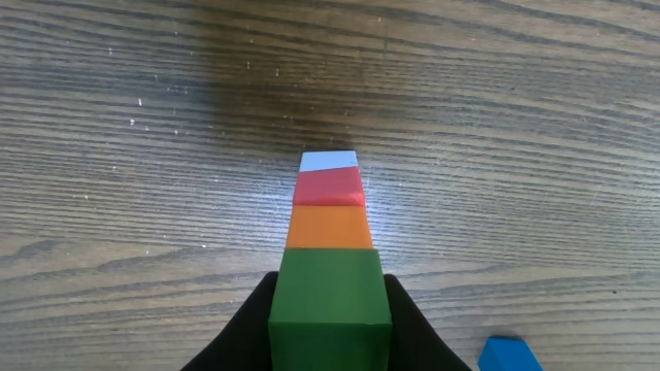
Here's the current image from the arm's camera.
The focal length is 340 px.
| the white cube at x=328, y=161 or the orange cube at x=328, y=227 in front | the orange cube |
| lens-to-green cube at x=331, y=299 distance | 7.9 cm |
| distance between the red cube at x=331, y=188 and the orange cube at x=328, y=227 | 2.4 cm |
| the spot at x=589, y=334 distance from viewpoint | 21.8 cm |
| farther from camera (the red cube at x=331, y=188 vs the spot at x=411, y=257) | the spot at x=411, y=257 |
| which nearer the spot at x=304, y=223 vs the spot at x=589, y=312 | the spot at x=304, y=223 |
